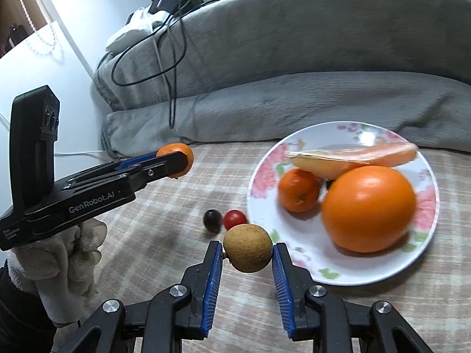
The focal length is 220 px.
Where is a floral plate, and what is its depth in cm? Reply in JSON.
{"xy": [347, 278], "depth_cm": 13.2}
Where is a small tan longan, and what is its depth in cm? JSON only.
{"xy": [247, 249], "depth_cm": 11.0}
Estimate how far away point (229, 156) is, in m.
0.31
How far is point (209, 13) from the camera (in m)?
0.22
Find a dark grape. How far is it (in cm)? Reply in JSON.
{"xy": [212, 220], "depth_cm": 22.8}
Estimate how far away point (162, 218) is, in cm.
28.0
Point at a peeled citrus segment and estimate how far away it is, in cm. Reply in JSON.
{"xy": [351, 159], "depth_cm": 15.8}
